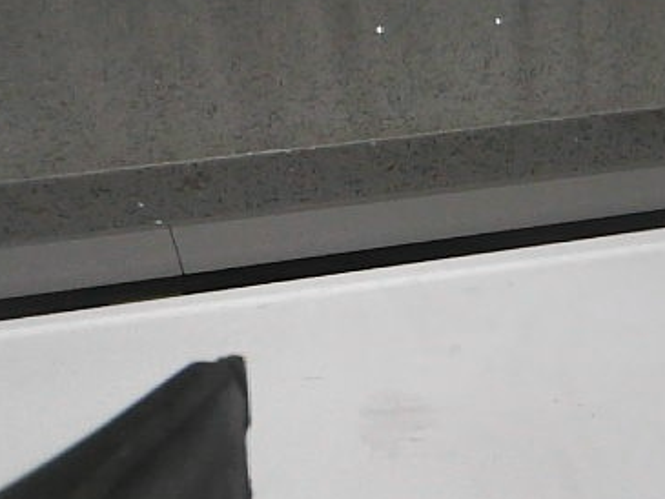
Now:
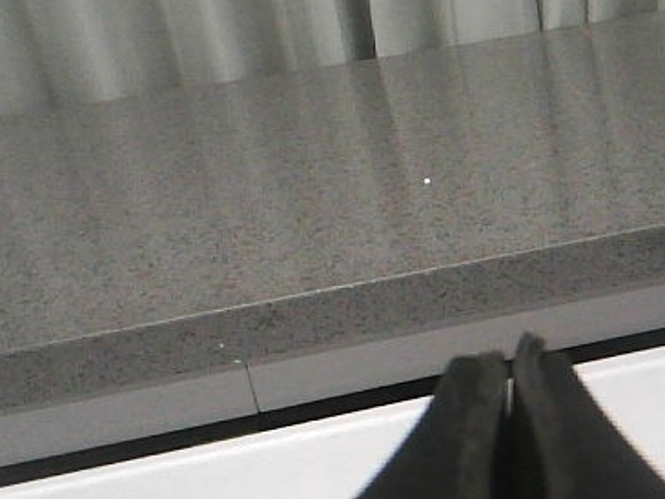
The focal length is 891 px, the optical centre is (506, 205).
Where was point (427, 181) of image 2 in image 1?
[379, 30]
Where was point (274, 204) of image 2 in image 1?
[206, 41]
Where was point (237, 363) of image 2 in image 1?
[158, 224]
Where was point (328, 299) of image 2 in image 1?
[262, 164]
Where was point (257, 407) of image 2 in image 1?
[181, 268]
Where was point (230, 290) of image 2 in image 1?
[151, 144]
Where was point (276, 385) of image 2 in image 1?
[202, 248]
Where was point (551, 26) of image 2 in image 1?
out of view
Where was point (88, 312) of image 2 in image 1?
out of view
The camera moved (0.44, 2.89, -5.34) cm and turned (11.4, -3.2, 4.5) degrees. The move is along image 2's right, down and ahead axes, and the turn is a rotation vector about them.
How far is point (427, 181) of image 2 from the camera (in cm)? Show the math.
Same point in image 1: (379, 30)
Lens distortion: small
Corrected for the turn = (379, 30) rotated by (-11.4, 3.2, -4.5) degrees = (425, 218)
Parallax in y = 218 - 181 = 37 px
Pixels from centre = 218 - 205 = 13 px
Depth = (focal length · move down - pixels from centre · move ahead) / parallax = (891 · 2.89 - 13 · (-5.34)) / 37 = (2574.99 - (-69.42)) / 37 = 2644.41 / 37 = 71.5 cm
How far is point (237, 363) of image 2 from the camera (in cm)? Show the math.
Same point in image 1: (158, 224)
Lens distortion: small
Corrected for the turn = (158, 224) rotated by (-11.4, 3.2, -4.5) degrees = (215, 428)
Parallax in y = 428 - 363 = 65 px
Pixels from centre = 428 - 205 = 223 px
Depth = (focal length · move down - pixels from centre · move ahead) / parallax = (891 · 2.89 - 223 · (-5.34)) / 65 = (2574.99 - (-1190.82)) / 65 = 3765.81 / 65 = 57.9 cm
